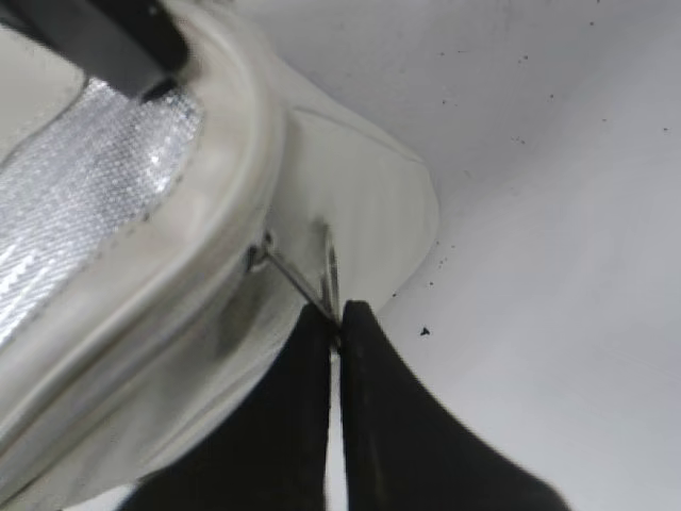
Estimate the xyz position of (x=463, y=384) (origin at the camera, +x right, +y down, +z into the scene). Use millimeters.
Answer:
(46, 57, 200)

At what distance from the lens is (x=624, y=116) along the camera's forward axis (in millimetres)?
185

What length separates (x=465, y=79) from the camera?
0.204 m

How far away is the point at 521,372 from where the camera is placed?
0.193m

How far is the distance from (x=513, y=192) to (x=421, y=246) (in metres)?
0.040

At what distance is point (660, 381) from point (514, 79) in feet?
0.387

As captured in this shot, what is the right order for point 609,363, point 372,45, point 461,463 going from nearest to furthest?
point 461,463 < point 609,363 < point 372,45

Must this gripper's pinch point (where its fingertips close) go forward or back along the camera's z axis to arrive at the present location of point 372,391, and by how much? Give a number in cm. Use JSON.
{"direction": "back", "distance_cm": 3.9}

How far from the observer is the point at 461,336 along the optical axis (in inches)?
7.90

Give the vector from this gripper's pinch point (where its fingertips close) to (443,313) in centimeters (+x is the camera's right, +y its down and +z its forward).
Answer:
(4.0, 0.5, 8.2)

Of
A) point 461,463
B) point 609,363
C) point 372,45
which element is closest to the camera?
point 461,463

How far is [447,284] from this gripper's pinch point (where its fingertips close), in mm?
92

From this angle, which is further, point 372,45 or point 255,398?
point 372,45

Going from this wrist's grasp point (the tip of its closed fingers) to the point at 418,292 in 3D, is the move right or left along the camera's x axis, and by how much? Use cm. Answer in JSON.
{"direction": "right", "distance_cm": 3.1}

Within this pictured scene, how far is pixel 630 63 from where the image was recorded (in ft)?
0.605

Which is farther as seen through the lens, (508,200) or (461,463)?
(508,200)

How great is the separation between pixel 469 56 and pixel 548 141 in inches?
1.76

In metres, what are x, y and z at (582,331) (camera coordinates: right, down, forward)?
(0.085, 0.034, 0.186)

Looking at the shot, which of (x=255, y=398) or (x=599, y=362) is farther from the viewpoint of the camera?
(x=599, y=362)

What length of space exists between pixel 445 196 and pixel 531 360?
0.069 metres

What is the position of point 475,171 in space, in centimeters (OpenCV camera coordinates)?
(5.1, -2.5, 20.1)

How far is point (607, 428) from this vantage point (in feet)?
0.600

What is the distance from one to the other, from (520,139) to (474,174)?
21mm

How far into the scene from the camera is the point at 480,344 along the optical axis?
19.8 cm

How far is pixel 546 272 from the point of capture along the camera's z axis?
0.627 ft

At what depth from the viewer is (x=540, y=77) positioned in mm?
194

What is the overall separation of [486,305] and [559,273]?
28 millimetres
